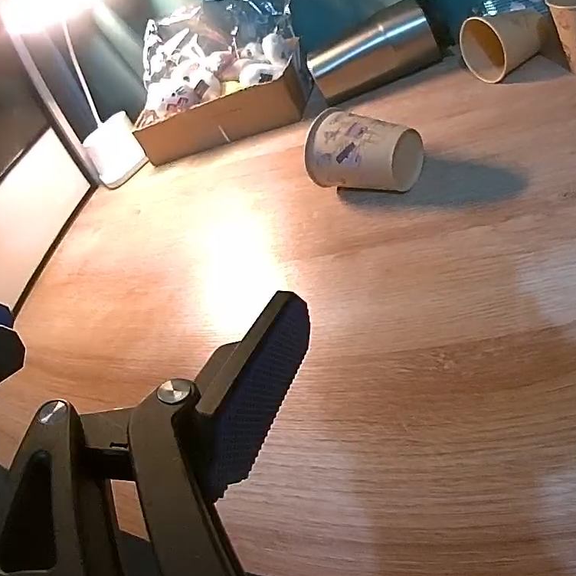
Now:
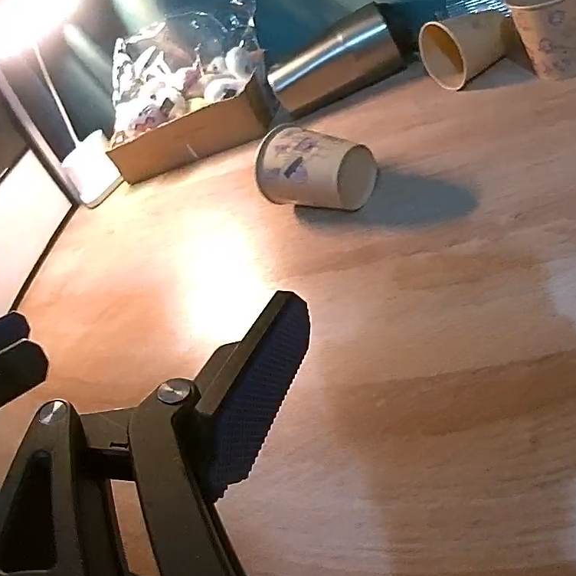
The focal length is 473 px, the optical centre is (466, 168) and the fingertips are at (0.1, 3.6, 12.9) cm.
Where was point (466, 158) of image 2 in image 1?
[508, 145]
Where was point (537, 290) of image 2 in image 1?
out of view
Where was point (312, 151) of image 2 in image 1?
[363, 136]
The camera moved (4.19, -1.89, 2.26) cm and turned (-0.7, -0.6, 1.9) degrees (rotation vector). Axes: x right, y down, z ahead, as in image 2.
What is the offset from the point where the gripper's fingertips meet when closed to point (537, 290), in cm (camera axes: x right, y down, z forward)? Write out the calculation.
Same point in image 1: out of view, so can't triangulate
Depth ≈ 26.7 cm
Right of the camera ≈ 4.1 cm
Down from the camera ≈ 7.1 cm
Offset = (right, down, depth) - fingertips = (4.1, 7.1, 26.7) - (0.1, 3.6, 12.9) = (4.0, 3.5, 13.8) cm
Between the fingers? no
